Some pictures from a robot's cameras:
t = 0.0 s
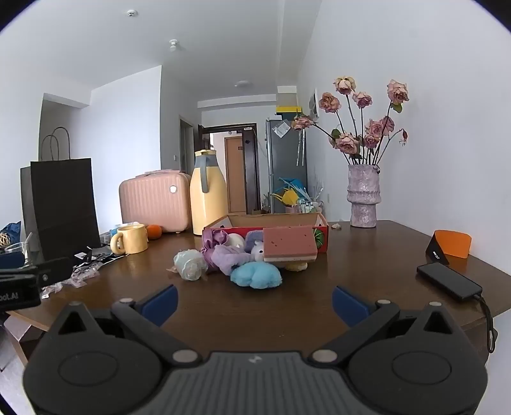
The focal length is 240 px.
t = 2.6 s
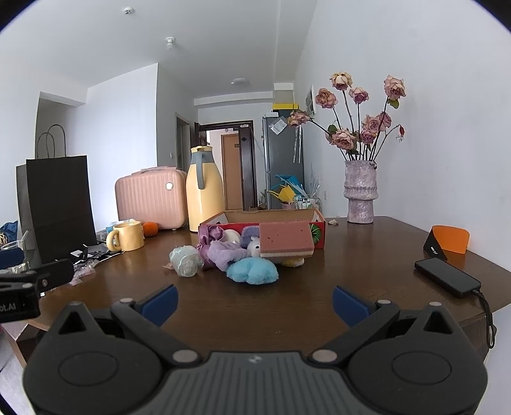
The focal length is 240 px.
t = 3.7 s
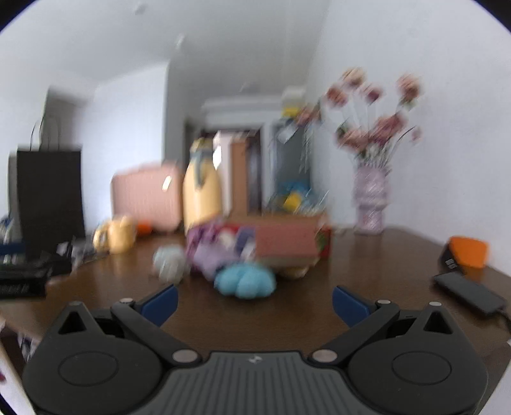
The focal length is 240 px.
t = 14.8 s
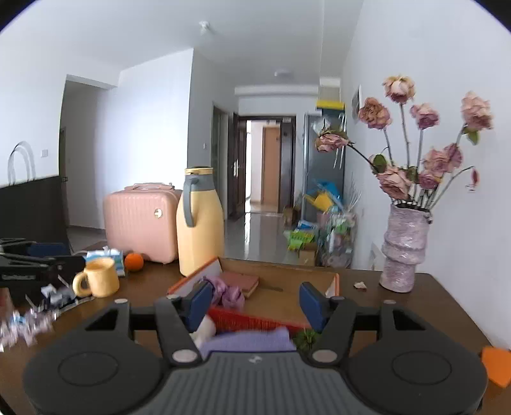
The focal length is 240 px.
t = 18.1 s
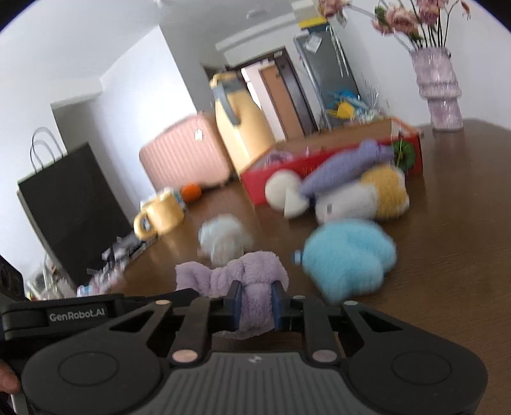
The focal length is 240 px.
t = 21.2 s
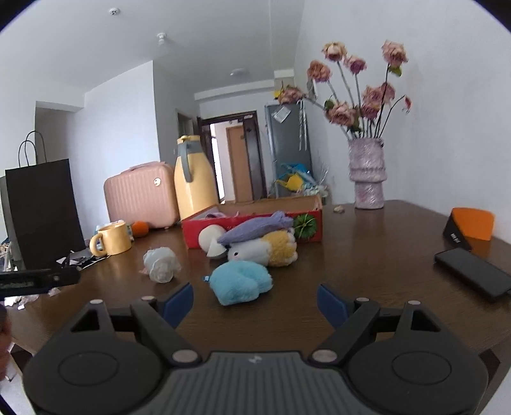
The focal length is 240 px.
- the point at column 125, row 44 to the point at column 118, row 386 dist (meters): 3.28
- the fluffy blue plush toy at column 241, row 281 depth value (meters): 0.31
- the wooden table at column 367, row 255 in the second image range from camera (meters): 0.52
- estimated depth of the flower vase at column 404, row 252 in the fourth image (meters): 0.55
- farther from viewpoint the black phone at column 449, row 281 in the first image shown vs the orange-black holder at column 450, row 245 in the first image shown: orange-black holder
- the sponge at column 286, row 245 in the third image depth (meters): 0.38
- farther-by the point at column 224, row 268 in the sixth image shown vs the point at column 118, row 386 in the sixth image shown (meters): 0.30
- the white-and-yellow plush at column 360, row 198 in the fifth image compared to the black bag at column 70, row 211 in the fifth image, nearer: white-and-yellow plush
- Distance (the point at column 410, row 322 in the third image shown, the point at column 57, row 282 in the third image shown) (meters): 0.56
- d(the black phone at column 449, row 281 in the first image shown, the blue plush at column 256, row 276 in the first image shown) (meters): 0.37
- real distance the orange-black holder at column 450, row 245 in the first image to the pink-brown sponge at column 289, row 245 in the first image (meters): 0.45
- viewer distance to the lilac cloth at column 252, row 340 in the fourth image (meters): 0.32
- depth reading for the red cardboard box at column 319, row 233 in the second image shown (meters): 0.59
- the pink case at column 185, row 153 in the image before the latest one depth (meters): 0.71
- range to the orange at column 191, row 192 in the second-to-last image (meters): 0.70
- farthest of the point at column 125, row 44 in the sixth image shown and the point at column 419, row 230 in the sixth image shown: point at column 125, row 44 in the sixth image shown
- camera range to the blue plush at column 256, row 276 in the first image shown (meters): 0.41
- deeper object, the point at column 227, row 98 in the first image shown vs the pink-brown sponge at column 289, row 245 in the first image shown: point at column 227, row 98 in the first image shown
